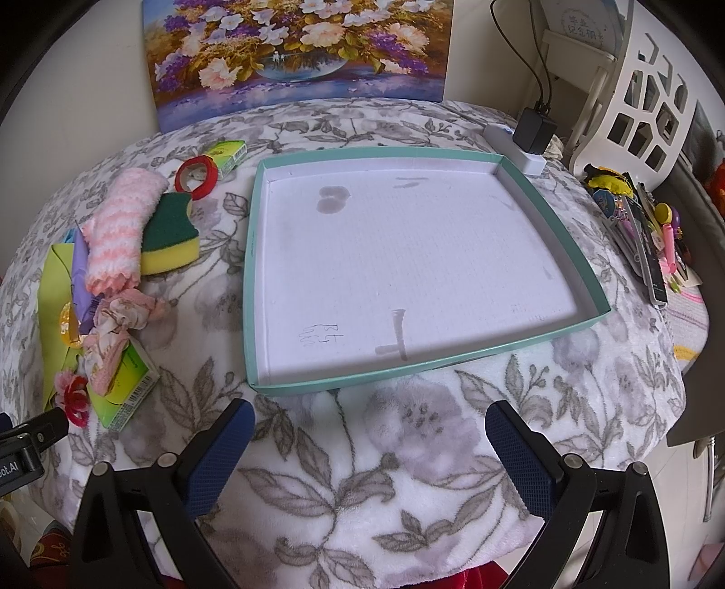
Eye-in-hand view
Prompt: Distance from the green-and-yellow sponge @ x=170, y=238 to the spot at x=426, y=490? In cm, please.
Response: 25.9

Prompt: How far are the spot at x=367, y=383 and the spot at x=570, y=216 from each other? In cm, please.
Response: 35.1

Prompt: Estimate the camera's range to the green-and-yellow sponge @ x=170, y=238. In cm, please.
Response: 17.7

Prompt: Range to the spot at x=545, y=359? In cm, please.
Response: 18.8

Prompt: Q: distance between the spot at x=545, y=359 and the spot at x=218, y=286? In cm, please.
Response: 27.1

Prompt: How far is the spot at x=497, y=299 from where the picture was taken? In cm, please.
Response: 21.0

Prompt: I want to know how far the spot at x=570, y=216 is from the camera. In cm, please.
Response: 28.8

